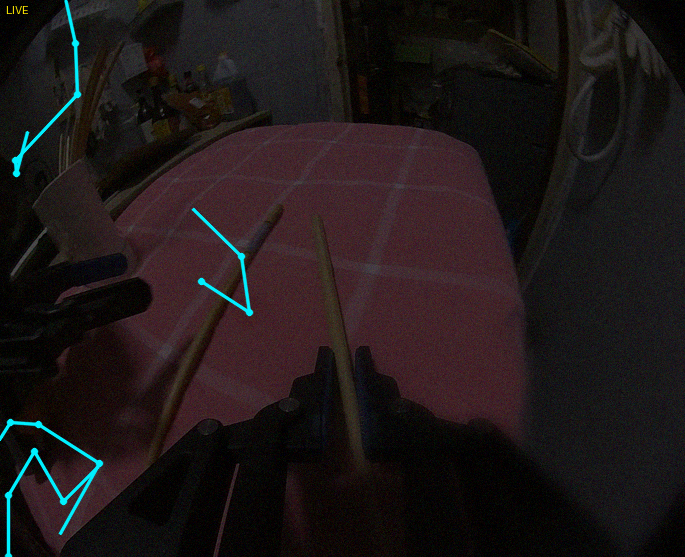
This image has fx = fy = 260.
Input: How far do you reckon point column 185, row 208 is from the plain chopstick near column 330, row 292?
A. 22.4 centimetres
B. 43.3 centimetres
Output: A
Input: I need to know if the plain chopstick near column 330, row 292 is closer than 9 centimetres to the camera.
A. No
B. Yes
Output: A
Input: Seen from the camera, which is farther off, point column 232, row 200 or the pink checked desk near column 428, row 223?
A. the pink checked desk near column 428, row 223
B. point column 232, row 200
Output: B
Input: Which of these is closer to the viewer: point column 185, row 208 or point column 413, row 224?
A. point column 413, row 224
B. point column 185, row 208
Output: A
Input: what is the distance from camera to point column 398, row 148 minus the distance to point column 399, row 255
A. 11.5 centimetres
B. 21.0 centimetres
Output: A
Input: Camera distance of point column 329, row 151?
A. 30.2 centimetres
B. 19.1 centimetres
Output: A
